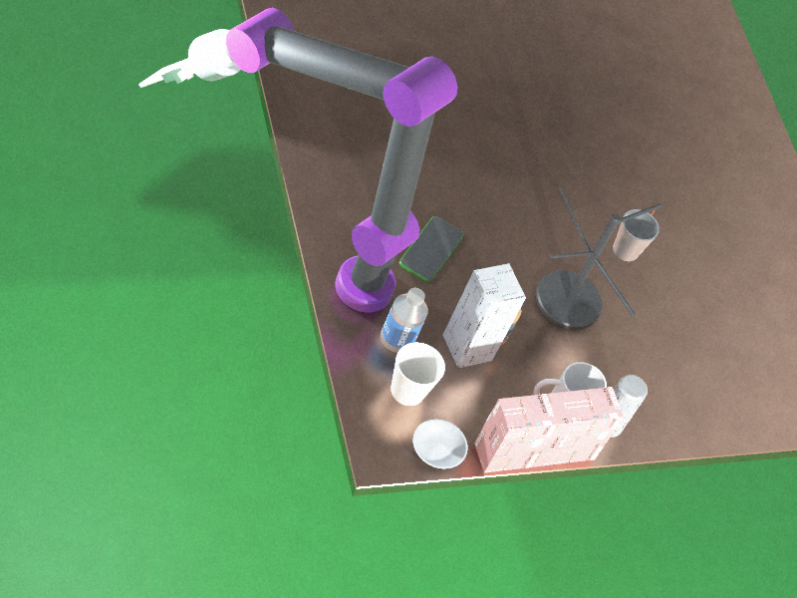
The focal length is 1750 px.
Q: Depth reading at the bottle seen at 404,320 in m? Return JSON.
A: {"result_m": 3.01}
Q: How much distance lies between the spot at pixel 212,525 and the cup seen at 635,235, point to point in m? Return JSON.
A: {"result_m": 1.20}
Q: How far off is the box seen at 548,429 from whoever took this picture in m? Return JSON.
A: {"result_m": 2.91}
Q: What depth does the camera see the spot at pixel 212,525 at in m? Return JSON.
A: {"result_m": 3.77}
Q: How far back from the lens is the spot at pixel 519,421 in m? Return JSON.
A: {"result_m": 2.89}
